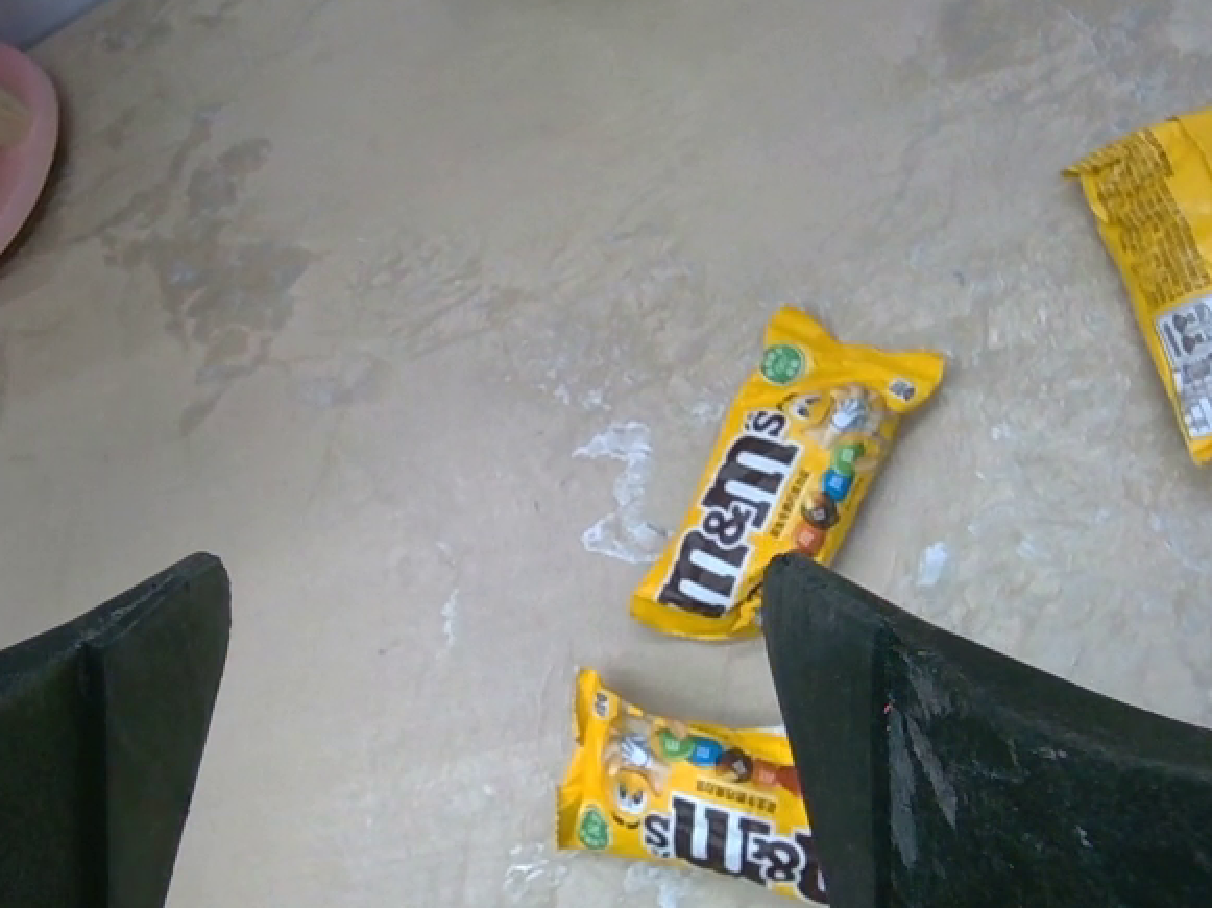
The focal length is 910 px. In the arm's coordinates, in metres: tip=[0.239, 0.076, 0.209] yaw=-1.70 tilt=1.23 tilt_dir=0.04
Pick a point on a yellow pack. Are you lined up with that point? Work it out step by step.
Yellow pack: at (829, 393)
Spot straight below the gripper: (744, 669)
Gap right in the picture ≈ 0.041 m
Gap up in the picture ≈ 0.094 m
Picture right, in the arm's axes = (cos(yaw), sin(yaw)) = (cos(-1.70), sin(-1.70)) = (-0.129, -0.992)
Picture up, in the arm's axes = (-sin(yaw), cos(yaw)) = (0.992, -0.129)
Move = gap right × picture right + gap up × picture up = 0.041 × (-0.129, -0.992) + 0.094 × (0.992, -0.129) = (0.088, -0.053) m
Target = tip + move = (0.239, 0.076) + (0.088, -0.053) = (0.327, 0.023) m
Distance to move = √(0.088² + (-0.053)²) = 0.103 m
Lined up (within 0.02 m)? 0.103 ≥ 0.02, so no
